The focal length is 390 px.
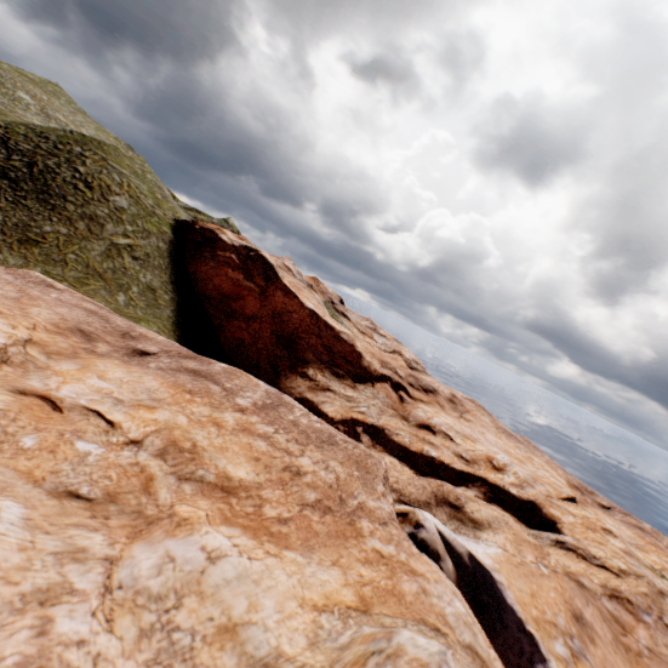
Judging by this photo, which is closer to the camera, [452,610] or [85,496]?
[85,496]

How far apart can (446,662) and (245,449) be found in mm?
10690

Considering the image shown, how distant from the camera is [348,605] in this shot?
1194 centimetres

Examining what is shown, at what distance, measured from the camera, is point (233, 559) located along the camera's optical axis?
12.1 meters

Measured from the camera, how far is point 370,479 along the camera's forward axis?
1804 centimetres

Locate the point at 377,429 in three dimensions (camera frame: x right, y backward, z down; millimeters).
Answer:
(3493, -30507, 7523)

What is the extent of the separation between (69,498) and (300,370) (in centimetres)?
2289

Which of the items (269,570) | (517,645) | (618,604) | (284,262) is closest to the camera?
(269,570)

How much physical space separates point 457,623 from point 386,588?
256cm

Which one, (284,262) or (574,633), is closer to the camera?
(574,633)

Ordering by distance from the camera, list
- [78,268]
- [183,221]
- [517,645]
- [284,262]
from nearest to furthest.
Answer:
[517,645], [78,268], [183,221], [284,262]

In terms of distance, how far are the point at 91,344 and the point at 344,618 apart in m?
16.9

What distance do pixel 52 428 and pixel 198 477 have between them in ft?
17.5

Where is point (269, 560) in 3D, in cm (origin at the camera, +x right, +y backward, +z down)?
(-203, -1265, 726)

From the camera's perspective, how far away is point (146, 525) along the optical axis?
12.2 m

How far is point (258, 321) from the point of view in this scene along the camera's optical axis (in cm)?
3471

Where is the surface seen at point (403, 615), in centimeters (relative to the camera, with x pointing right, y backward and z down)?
(218, -1216, 874)

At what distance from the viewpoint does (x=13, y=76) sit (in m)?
56.5

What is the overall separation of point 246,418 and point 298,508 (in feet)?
18.0

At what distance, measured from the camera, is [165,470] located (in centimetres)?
1459

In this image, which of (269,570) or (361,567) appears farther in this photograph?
(361,567)

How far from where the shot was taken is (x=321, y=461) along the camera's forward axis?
1809 cm

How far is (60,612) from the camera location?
8969 mm
